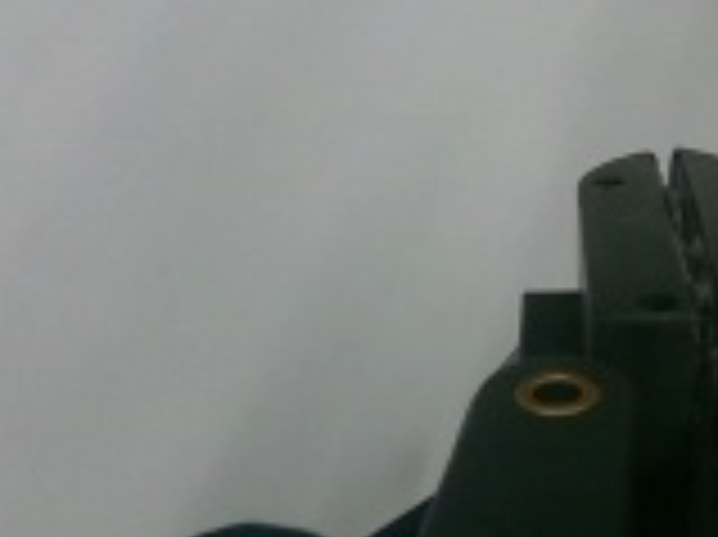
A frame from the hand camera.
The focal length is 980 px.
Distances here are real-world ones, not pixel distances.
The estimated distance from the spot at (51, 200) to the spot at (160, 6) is 2 in.
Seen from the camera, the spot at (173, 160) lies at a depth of 9 in.
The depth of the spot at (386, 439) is 8 in.
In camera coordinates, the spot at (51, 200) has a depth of 8 in.
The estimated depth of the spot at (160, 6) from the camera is 9 in.
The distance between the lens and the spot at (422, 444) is 8 in.
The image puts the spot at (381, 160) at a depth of 9 in.
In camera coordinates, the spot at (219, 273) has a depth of 8 in.
